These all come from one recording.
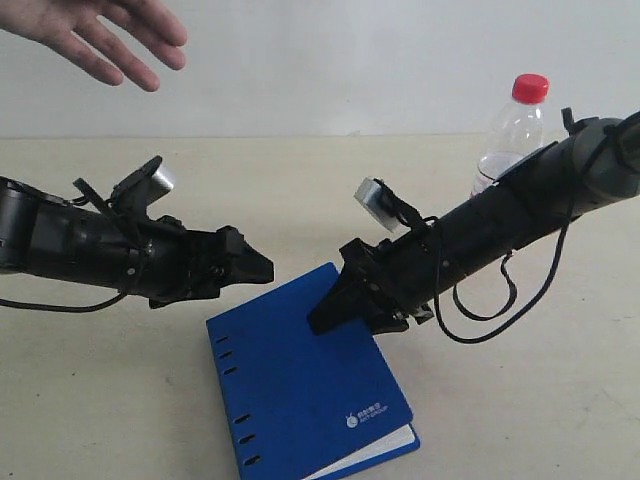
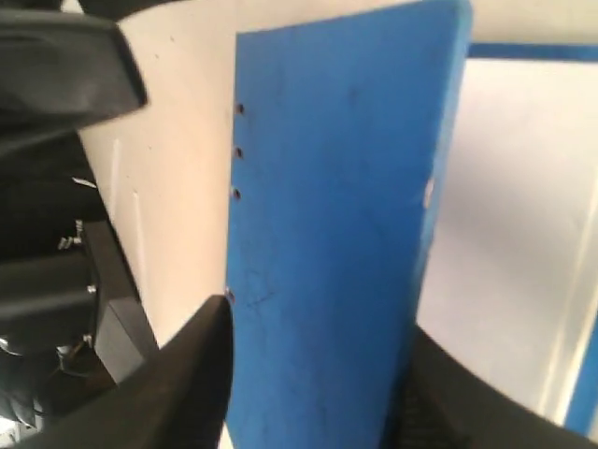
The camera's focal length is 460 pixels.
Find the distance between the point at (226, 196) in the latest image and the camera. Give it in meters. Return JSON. {"value_m": 0.274}
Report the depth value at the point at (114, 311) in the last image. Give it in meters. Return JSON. {"value_m": 0.436}
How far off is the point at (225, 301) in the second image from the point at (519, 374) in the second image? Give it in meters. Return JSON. {"value_m": 0.084}
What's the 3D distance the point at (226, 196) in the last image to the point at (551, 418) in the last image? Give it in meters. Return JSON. {"value_m": 0.197}
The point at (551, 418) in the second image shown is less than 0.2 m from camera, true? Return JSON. {"value": true}
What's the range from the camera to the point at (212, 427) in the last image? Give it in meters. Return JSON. {"value_m": 0.097}
